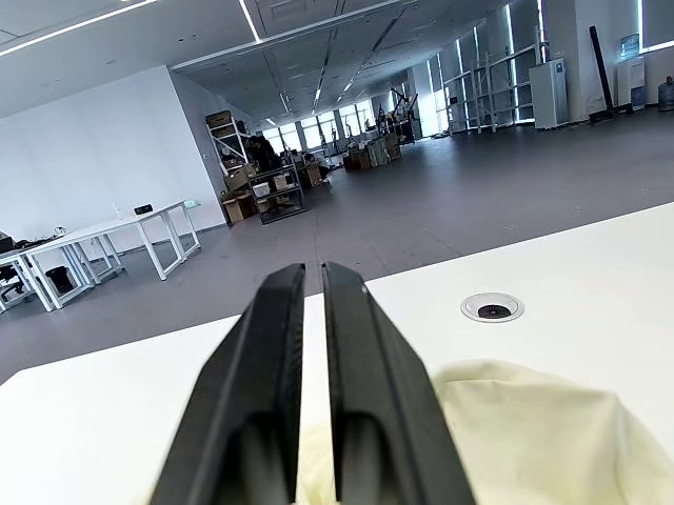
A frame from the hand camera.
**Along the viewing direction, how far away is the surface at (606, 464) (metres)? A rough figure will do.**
Approximately 0.19 metres.

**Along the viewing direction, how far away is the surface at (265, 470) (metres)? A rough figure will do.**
Approximately 0.06 metres.

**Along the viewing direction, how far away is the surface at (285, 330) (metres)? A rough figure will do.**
Approximately 0.07 metres.

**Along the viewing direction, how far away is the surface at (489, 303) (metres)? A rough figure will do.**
Approximately 0.39 metres.

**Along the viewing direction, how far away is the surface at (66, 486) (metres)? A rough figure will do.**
Approximately 0.29 metres.

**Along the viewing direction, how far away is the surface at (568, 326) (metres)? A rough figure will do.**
Approximately 0.32 metres.

